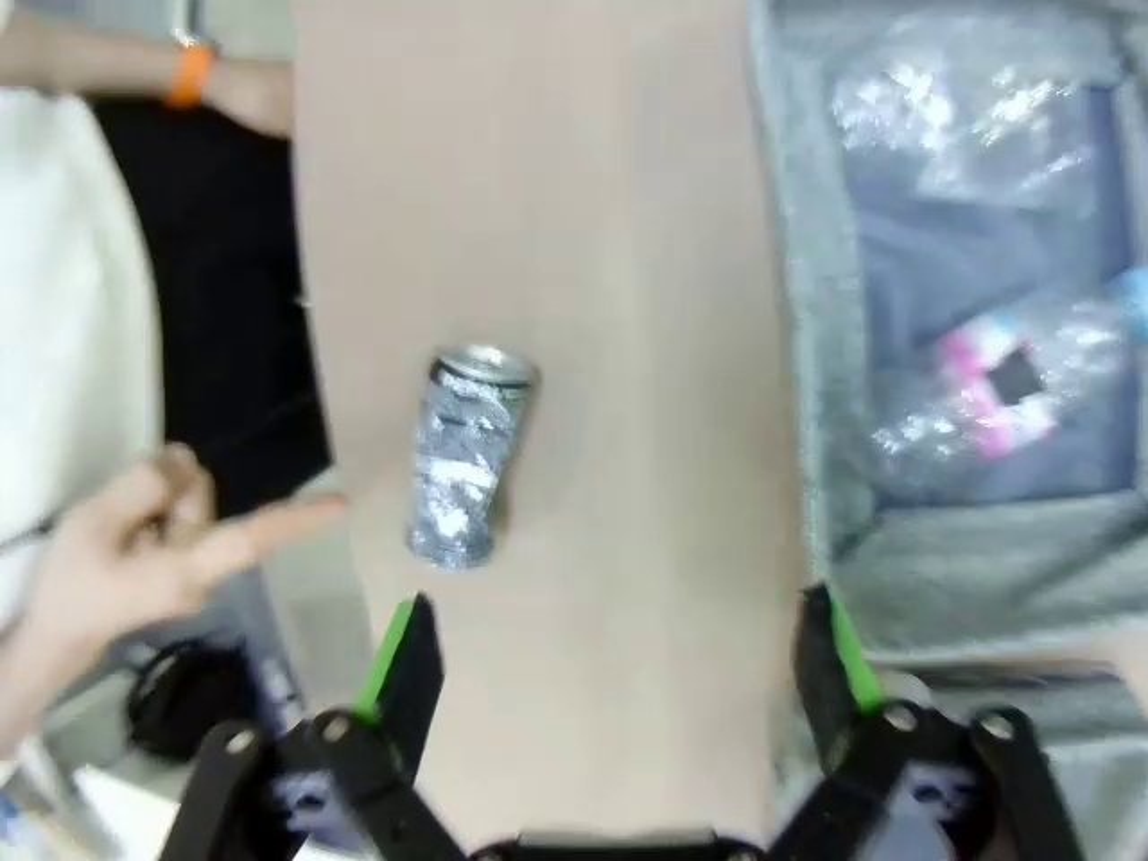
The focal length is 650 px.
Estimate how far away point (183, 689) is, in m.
1.553
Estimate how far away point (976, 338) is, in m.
0.233
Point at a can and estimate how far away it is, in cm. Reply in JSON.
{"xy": [463, 458], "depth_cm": 31.6}
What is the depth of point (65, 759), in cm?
156.0
